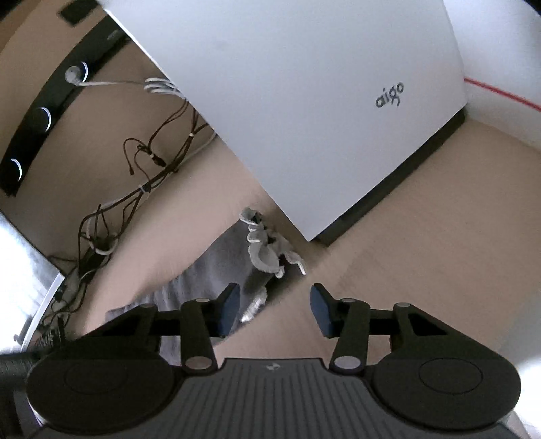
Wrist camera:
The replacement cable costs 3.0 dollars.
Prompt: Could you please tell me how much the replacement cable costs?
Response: The replacement cable costs 3.0 dollars.

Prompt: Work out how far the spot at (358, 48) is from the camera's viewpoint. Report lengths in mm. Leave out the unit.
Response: 126

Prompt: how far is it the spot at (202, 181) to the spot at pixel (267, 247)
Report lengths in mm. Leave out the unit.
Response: 261

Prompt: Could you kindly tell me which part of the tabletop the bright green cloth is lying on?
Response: The cloth is actually dark grey rather than bright green, and it lies left of the centre of the surface.

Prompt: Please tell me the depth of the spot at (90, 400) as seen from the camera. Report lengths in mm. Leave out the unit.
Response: 33

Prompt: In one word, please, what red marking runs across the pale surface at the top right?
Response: Line

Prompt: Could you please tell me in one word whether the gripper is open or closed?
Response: Open

